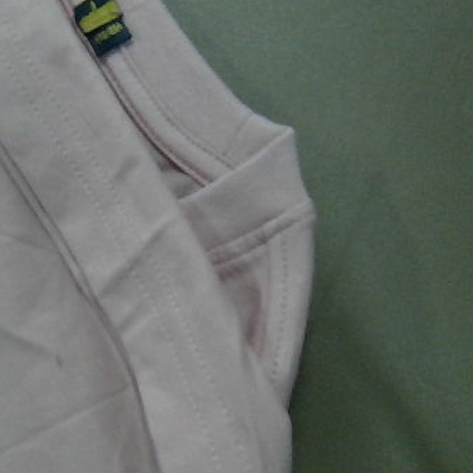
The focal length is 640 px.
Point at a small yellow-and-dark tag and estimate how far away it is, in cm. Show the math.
Pixel: (103, 20)
Endpoints: (83, 34), (121, 11)
Span in pixels = √((121 - 83)² + (34 - 11)²) = 44 px
Actual span ≈ 1.3 cm
Distance from the camera = focal length · actual span / span in pixels = 640 · 1.3 / 44 = 18.9 cm
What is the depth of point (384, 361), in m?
0.180
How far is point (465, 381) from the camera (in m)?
0.179
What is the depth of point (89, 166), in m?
0.177
